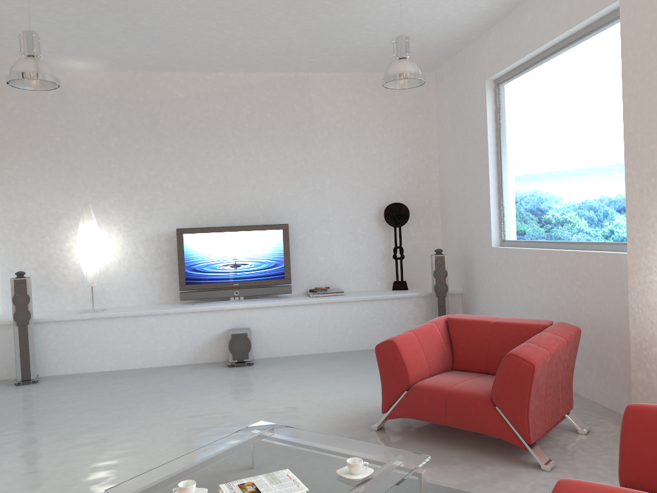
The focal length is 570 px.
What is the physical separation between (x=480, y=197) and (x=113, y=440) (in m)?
4.44

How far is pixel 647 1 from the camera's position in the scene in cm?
350

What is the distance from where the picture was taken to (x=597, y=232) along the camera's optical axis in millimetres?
4609

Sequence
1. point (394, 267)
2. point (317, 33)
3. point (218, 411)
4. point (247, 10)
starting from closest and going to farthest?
point (218, 411) → point (247, 10) → point (317, 33) → point (394, 267)

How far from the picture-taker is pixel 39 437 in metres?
4.31

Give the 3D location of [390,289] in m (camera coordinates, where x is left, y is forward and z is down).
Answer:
(-0.82, 7.52, 0.56)

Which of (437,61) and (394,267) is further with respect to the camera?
(394,267)

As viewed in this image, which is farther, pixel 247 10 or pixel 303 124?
pixel 303 124

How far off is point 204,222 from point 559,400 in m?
4.74

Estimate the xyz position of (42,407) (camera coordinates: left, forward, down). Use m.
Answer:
(2.56, 5.10, 1.44)

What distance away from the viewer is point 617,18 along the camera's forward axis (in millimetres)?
4224

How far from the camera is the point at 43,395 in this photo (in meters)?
5.48

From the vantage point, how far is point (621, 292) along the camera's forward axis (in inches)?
164

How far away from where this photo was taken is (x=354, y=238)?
746 centimetres

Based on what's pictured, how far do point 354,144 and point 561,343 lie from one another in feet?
14.4

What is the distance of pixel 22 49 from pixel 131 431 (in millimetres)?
4184

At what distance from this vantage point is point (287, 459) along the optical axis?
2.93 m

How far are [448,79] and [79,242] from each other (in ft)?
16.0

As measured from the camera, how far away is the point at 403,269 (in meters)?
7.58

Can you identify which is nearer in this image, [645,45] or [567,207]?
[645,45]

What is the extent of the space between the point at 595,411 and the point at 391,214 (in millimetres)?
3652

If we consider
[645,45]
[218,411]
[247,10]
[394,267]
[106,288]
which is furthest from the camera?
[394,267]

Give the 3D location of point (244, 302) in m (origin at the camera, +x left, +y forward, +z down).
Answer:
(1.01, 6.84, 0.67)
